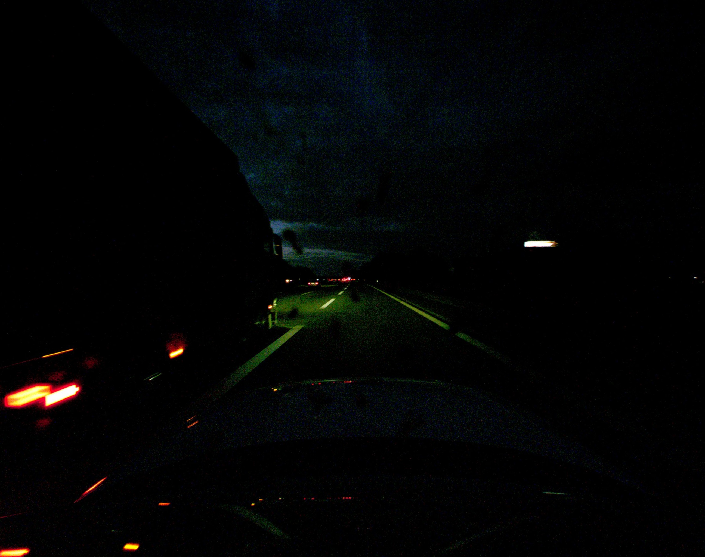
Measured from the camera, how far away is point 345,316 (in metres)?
10.7

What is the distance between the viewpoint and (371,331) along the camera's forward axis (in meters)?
7.46

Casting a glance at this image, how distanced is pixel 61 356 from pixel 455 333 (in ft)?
23.5

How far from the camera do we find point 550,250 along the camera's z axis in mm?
31789

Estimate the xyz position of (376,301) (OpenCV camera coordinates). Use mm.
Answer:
(1256, 1599, 17467)

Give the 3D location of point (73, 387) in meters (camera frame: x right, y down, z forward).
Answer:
(-2.55, 0.98, 2.37)

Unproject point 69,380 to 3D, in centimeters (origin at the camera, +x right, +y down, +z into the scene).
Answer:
(-259, 92, 237)

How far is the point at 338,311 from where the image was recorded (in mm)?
12467

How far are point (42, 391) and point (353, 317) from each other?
28.6ft

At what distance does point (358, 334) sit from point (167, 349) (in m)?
4.51

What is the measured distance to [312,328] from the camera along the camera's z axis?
8.13 metres

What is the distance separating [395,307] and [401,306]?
0.56m

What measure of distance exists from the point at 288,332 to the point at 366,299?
1200cm

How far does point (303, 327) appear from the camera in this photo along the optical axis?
8313 millimetres

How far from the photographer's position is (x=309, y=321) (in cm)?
952

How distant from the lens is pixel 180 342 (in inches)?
151

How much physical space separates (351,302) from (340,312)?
499 cm

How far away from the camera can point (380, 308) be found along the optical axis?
13.3 m
